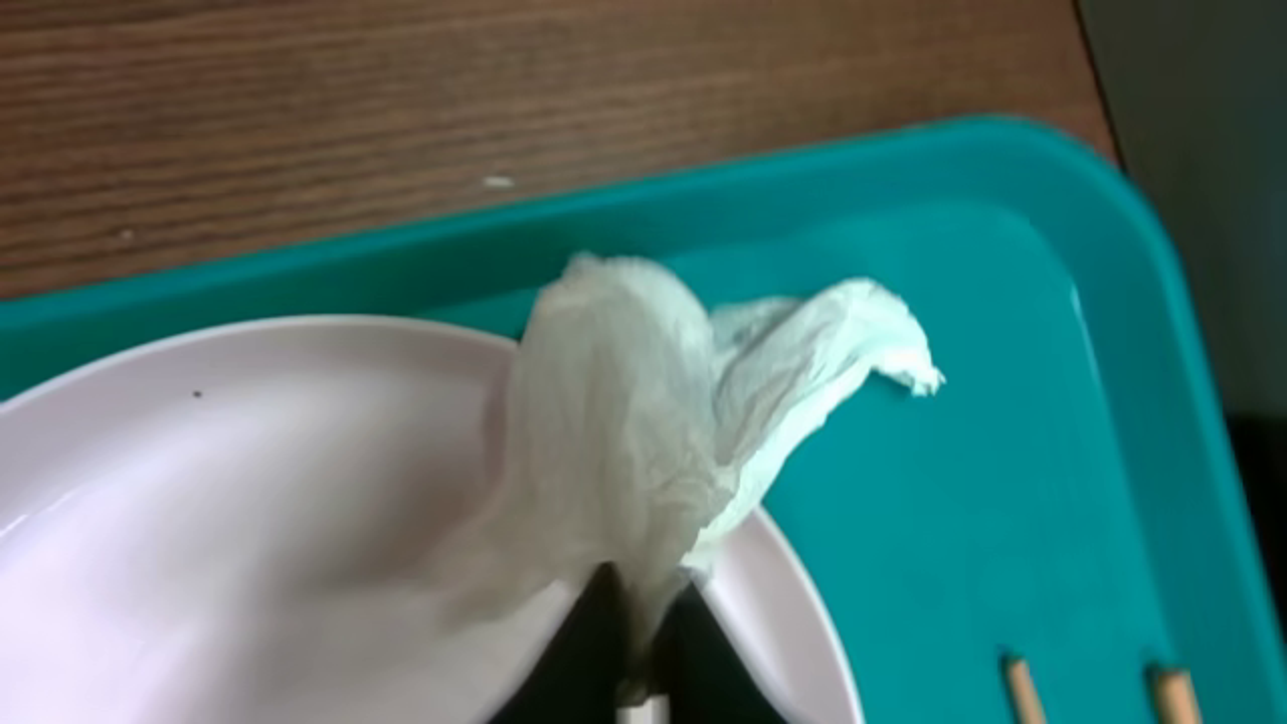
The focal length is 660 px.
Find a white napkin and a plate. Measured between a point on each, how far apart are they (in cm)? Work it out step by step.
White napkin: at (668, 399), depth ≈ 10.8 cm
Plate: at (248, 465), depth ≈ 12.0 cm
Difference across the image ≈ 7.8 cm
Depth difference = 12.0 - 10.8 = 1.2 cm
Distance = √(difference across the image² + depth difference²) = √(7.8² + 1.2²) = 7.9 cm
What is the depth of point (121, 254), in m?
0.127
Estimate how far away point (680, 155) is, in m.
0.151
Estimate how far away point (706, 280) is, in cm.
14.7
